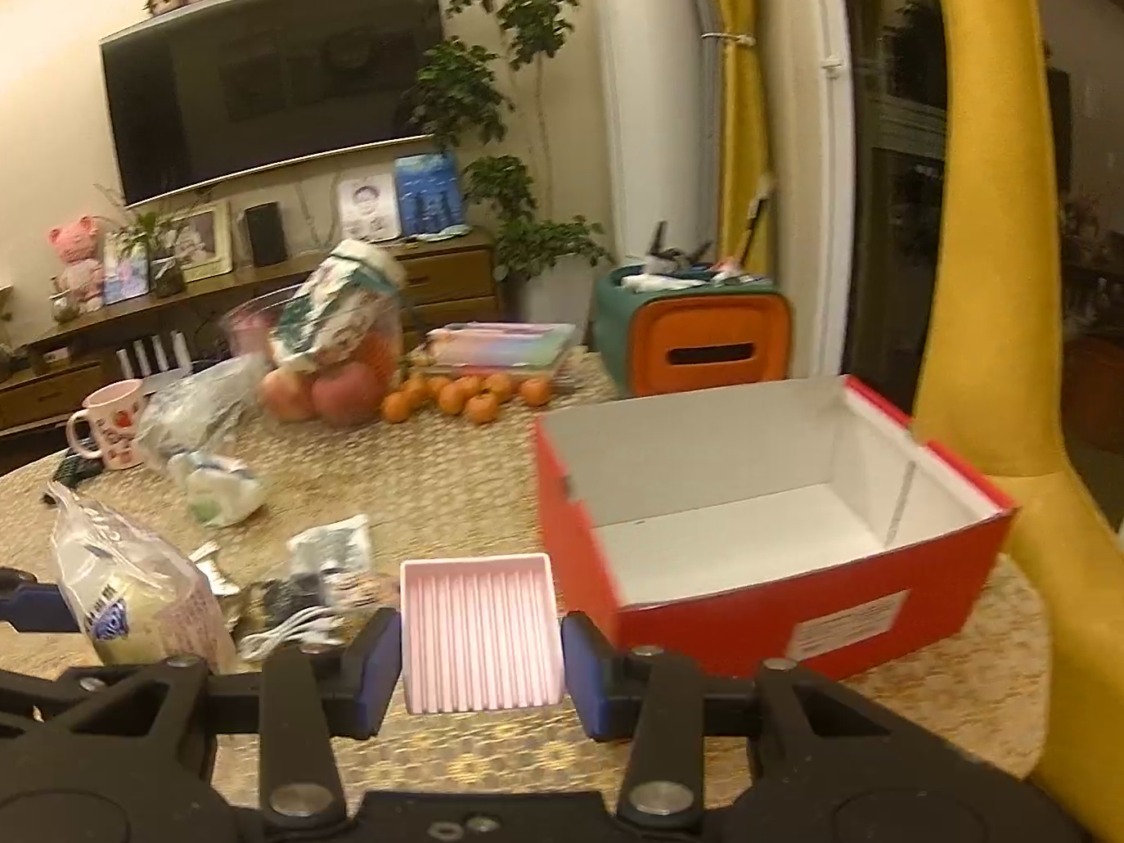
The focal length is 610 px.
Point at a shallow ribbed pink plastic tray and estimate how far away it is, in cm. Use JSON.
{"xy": [477, 630], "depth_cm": 14.1}
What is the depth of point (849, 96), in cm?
109.2
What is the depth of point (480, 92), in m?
1.52
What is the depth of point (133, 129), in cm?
159.1
